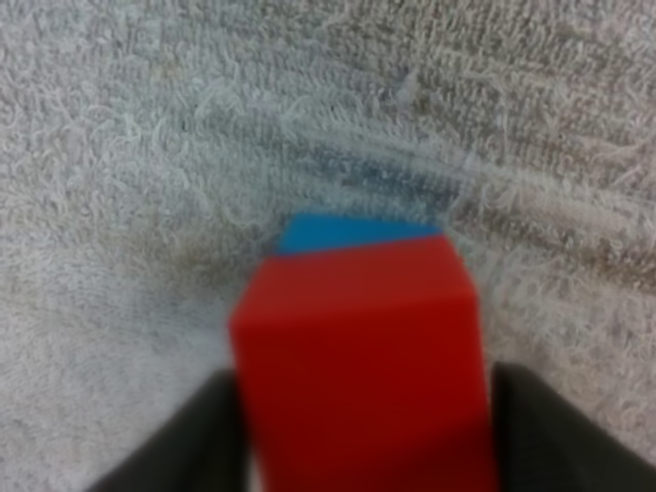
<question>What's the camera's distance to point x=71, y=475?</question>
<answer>From where the picture was taken, point x=71, y=475 is about 19.8 cm away.</answer>
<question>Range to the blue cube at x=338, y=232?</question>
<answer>As far as I can tell, the blue cube at x=338, y=232 is 16.2 cm from the camera.</answer>
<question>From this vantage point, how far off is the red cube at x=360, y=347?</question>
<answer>From the viewpoint of this photo, the red cube at x=360, y=347 is 10.9 cm away.</answer>
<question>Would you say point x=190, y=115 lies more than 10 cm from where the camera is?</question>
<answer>Yep.</answer>
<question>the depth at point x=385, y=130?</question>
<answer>In camera coordinates, point x=385, y=130 has a depth of 16.3 cm.</answer>
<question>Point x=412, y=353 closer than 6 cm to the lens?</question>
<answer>Nope.</answer>
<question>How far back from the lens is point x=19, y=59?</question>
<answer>From the viewpoint of this photo, point x=19, y=59 is 16.2 cm away.</answer>
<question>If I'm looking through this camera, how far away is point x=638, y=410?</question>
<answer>Looking through the camera, point x=638, y=410 is about 18.2 cm away.</answer>
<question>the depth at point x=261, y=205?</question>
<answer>In camera coordinates, point x=261, y=205 has a depth of 17.0 cm.</answer>
